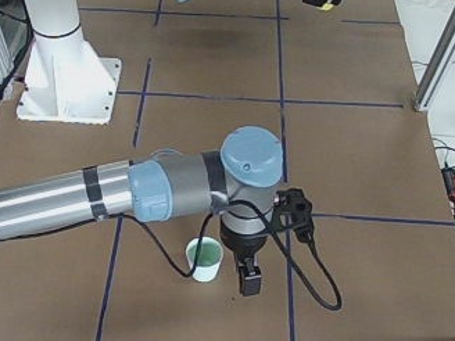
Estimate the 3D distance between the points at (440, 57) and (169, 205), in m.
1.00
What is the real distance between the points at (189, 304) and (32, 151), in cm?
60.6
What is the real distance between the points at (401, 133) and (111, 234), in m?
0.83
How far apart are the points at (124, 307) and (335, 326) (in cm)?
44.7
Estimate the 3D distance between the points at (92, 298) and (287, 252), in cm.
45.1
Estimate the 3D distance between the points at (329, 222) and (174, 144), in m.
0.45
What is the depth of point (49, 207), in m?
0.73
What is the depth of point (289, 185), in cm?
129.2
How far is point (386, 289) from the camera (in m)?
1.12
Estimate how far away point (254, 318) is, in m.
1.08
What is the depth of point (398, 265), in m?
1.16
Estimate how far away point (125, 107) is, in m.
1.45
